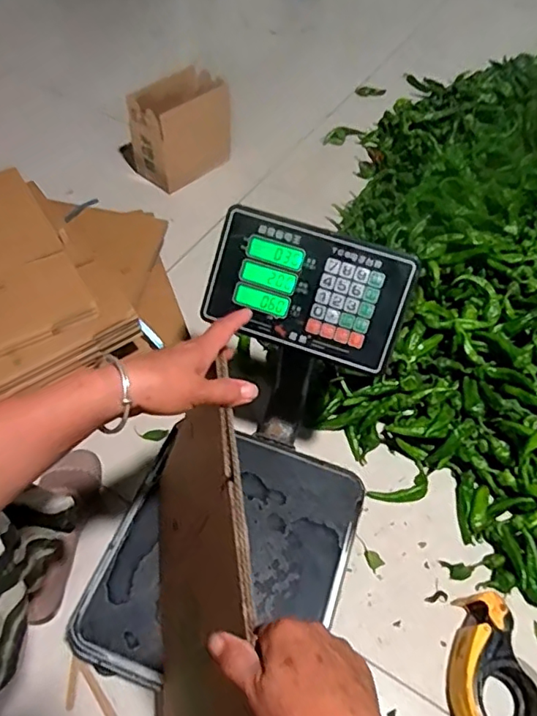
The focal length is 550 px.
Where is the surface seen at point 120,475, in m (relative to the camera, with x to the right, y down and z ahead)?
(-0.231, 0.183, 0.861)

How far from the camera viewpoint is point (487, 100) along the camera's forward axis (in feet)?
4.261

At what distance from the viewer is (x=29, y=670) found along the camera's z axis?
2.290 ft

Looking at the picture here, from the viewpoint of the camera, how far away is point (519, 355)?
85.6 cm

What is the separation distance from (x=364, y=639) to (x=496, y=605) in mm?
181

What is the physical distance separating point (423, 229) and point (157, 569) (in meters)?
0.745

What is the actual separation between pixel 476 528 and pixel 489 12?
181.5cm

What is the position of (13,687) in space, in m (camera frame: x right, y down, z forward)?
(-0.317, 0.410, 0.685)

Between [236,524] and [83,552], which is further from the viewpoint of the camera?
[83,552]

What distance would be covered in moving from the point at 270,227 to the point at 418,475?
1.594 ft

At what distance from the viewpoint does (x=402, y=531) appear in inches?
33.08

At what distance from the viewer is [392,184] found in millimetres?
1203

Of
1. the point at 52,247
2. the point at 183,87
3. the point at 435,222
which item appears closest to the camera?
the point at 52,247

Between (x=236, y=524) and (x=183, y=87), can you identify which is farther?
(x=183, y=87)

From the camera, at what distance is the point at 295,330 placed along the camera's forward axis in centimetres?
67.5

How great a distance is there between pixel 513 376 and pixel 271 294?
43.4 cm

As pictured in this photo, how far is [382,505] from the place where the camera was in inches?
33.76

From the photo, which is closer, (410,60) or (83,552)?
(83,552)

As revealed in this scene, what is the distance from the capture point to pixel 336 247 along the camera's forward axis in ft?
2.146

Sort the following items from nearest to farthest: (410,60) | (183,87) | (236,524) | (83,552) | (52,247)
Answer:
(236,524) < (83,552) < (52,247) < (183,87) < (410,60)

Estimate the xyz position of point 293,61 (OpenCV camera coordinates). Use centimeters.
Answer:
(8.0, -94.3, 175.2)

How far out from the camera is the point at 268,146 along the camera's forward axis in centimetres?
177.9

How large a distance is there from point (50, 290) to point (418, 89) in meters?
1.250
